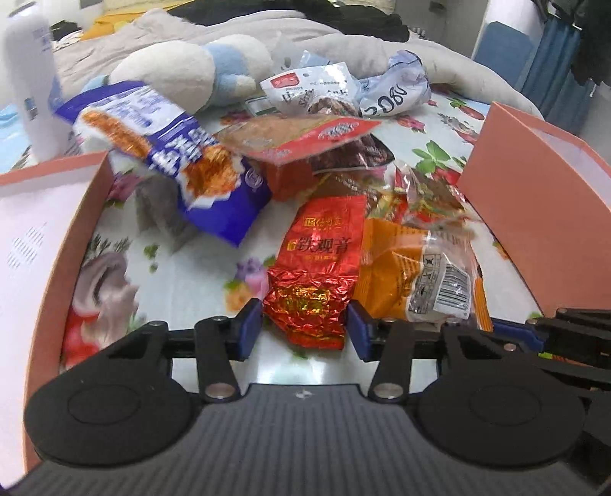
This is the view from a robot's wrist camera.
To pick up the reddish packet at (315,272), how wide is it across (cm)? Leave out the unit.
5.0

What's the distance from my viewpoint to the reddish packet at (315,272) (cm)? Leave out the unit.
16.0

